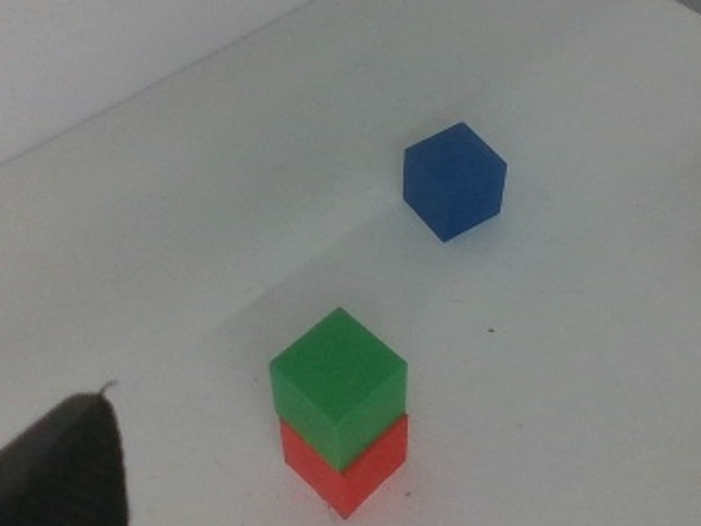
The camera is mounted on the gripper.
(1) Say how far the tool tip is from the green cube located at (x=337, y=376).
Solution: 36.3 cm in a straight line.
